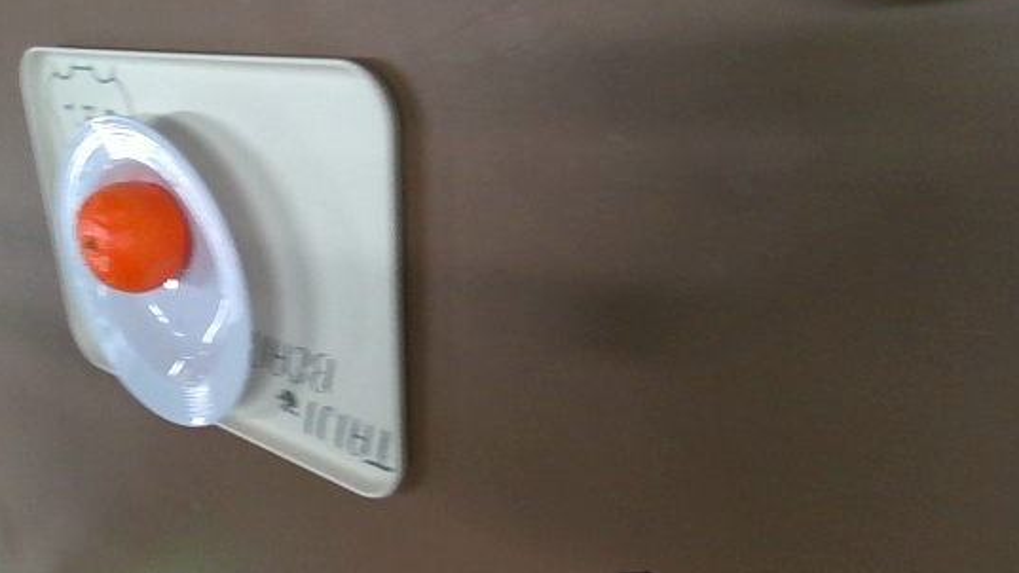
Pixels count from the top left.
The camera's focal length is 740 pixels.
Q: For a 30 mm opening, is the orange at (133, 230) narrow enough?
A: no
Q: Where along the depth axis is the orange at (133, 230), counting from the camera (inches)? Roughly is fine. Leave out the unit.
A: 19
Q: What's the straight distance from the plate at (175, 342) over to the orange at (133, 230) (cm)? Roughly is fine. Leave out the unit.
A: 13
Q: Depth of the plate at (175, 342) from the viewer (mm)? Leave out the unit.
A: 575
